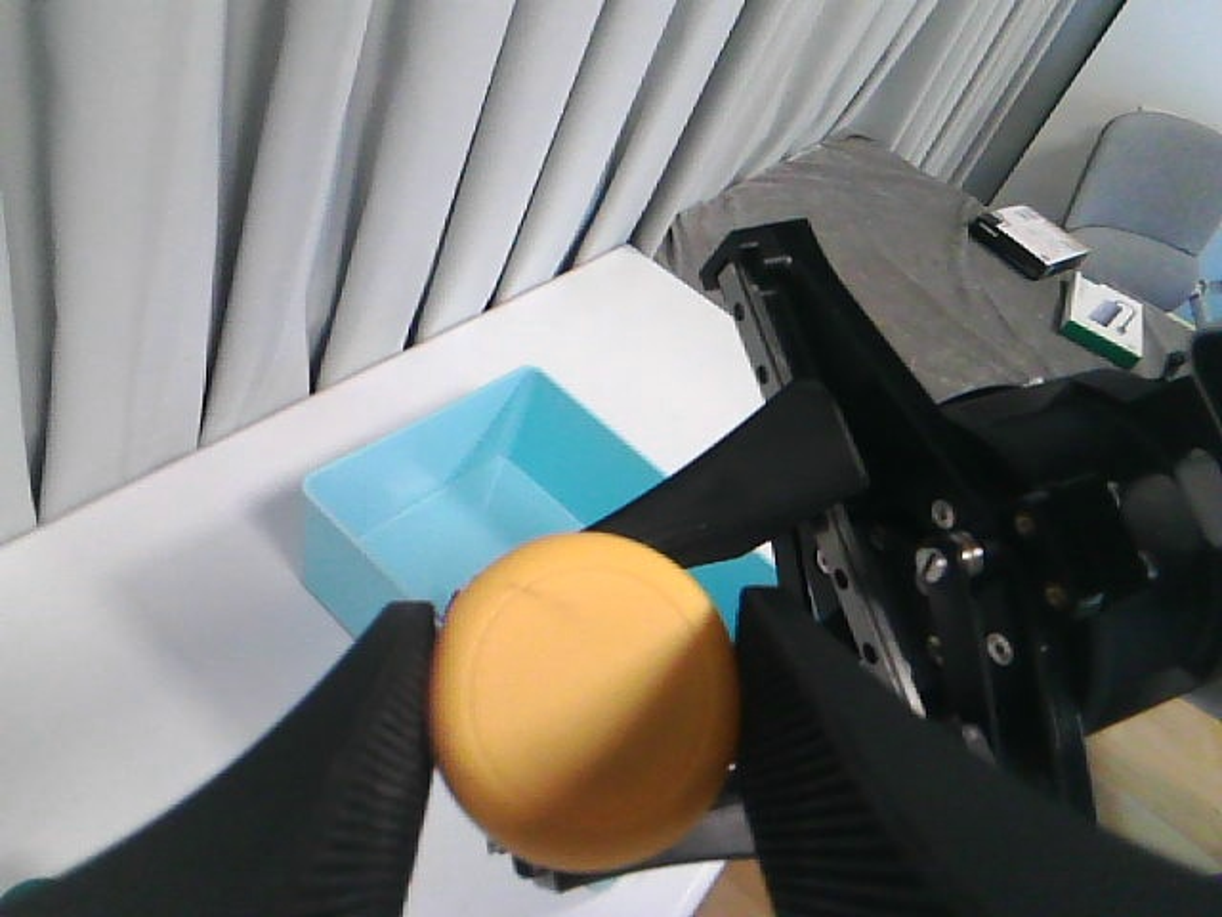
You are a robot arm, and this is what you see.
(1) Tell me the width of the yellow button seen at (587,682) in the real world. I need it in m. No need to be exact. Answer in JSON.
Solution: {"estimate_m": 0.04}
(2) What's the distance to the yellow button seen at (587,682) from the camera position? I need it in m. No need to be exact. Answer in JSON.
Solution: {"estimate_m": 0.11}
